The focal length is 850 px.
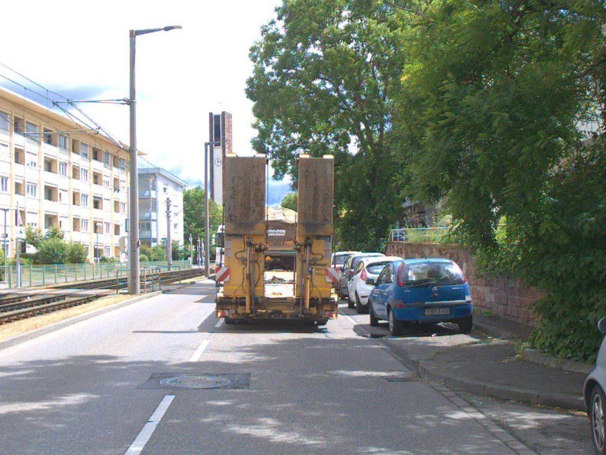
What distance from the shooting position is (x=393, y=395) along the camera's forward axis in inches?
379

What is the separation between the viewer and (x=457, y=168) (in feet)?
32.1

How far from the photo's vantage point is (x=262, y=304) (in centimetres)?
1725

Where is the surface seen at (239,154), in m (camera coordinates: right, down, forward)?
(-1.30, -1.41, 17.28)

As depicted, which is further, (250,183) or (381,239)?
(381,239)

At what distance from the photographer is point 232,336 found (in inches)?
654

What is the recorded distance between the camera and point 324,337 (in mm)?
16652

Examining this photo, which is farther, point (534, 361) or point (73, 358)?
point (73, 358)

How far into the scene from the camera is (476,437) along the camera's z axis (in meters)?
7.39

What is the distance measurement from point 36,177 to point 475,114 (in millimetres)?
74765

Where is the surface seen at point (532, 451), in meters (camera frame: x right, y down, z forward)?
(1.85, 1.71, 6.84)

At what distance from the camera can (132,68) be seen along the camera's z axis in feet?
106

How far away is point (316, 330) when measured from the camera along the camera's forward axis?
1816 centimetres

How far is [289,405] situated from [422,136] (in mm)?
3691

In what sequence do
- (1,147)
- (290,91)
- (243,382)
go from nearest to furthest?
1. (243,382)
2. (290,91)
3. (1,147)

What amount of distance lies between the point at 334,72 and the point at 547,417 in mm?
31416

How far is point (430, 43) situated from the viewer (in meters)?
11.3

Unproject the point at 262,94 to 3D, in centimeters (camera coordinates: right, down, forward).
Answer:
(-180, -568, 3834)

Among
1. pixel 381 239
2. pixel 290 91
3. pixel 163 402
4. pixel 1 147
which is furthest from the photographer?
pixel 1 147

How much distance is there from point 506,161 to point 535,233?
1024mm

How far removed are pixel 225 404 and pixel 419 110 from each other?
414cm

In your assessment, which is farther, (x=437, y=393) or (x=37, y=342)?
(x=37, y=342)

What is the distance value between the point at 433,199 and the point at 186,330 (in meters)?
8.38
